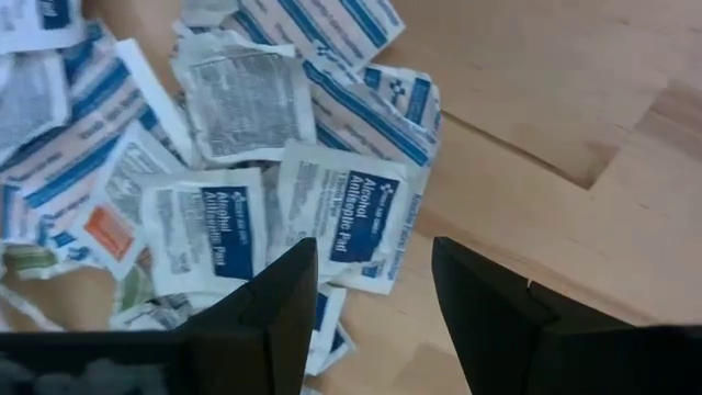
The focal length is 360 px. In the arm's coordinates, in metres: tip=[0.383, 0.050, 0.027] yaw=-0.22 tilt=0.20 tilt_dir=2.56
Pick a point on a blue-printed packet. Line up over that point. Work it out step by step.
Blue-printed packet: at (350, 219)
Going straight down, the gripper lands at: (394, 224)
Gap right in the image ≈ -0.017 m
Gap up in the image ≈ 0.001 m
Image right, in the arm's axes = (cos(yaw), sin(yaw)) = (cos(-0.22), sin(-0.22)) = (0.976, -0.218)
Image up, in the arm's axes = (-sin(yaw), cos(yaw)) = (0.218, 0.976)
Move = gap right × image right + gap up × image up = -0.017 × (0.976, -0.218) + 0.001 × (0.218, 0.976) = (-0.016, 0.005) m
Target = tip + move = (0.383, 0.050) + (-0.016, 0.005) = (0.367, 0.055) m
Distance to move = √((-0.016)² + 0.005²) = 0.017 m
Already lined up (within 0.02 m)? 0.017 < 0.02, so yes
